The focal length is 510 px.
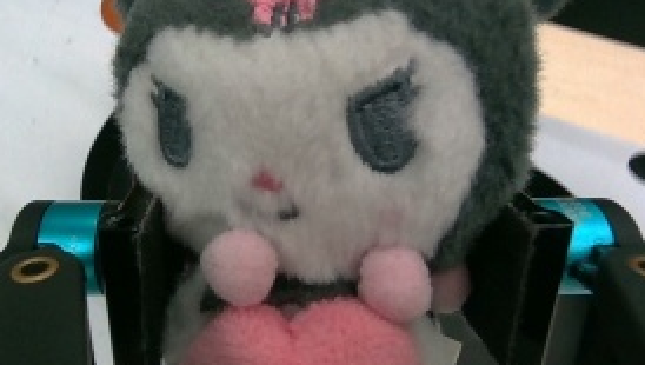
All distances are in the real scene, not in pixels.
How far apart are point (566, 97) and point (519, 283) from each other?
0.920 ft

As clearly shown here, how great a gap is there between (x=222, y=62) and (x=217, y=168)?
14 millimetres

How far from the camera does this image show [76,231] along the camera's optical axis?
0.07 meters

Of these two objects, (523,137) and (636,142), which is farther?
(636,142)

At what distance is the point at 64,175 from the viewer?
0.33 meters

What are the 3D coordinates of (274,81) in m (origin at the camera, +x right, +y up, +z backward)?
(-0.006, 0.012, -0.058)

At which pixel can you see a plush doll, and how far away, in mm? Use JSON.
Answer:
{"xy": [321, 121], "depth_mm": 60}

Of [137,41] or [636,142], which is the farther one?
[636,142]

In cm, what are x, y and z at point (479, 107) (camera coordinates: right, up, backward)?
(1.8, 0.9, -6.3)

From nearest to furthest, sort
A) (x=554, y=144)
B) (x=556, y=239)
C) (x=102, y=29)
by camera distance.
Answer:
(x=556, y=239)
(x=554, y=144)
(x=102, y=29)

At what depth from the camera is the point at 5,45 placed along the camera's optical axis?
38.7cm

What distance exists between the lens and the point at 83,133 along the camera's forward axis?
0.34m

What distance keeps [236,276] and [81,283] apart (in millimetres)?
20

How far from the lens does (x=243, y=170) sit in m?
0.06

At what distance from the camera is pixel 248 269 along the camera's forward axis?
0.06 meters

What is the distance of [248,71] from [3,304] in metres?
0.04

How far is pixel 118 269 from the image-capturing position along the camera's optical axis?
72 millimetres

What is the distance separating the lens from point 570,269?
0.08 m
